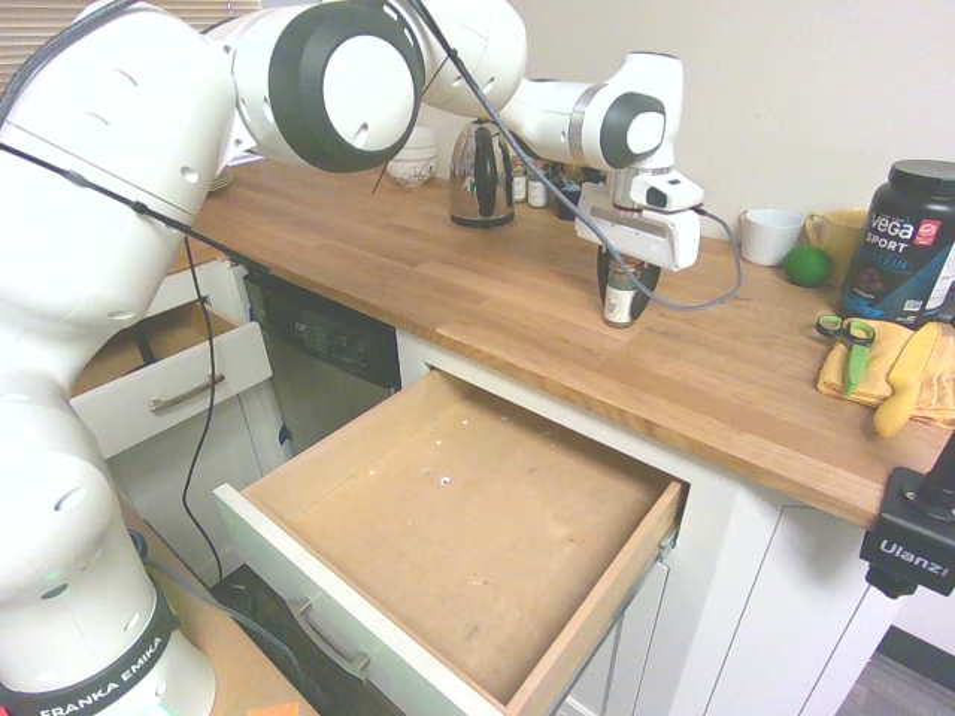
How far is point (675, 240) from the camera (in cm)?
73.7
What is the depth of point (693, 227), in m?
0.738
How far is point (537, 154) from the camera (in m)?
0.746
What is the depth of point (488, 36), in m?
0.476
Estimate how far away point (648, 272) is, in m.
0.803
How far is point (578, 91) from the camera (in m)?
0.677
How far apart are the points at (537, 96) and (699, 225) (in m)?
0.261
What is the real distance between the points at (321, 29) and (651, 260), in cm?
55.1
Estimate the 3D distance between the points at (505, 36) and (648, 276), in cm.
41.4
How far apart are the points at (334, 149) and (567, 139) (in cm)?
39.0
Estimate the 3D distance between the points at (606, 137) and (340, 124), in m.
0.381
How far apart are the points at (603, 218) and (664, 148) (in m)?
0.133
